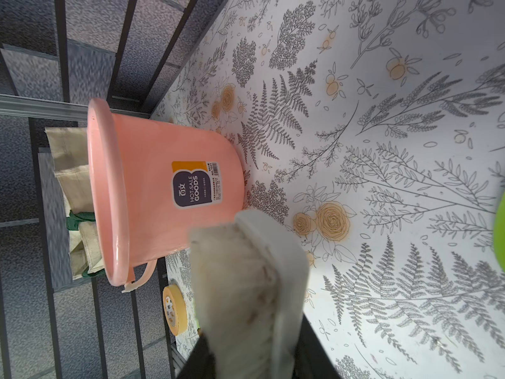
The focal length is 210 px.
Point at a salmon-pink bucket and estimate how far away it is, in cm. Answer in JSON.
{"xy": [166, 171], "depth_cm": 23.7}
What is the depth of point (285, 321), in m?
0.069
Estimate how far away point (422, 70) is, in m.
0.159
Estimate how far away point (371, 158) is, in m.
0.192
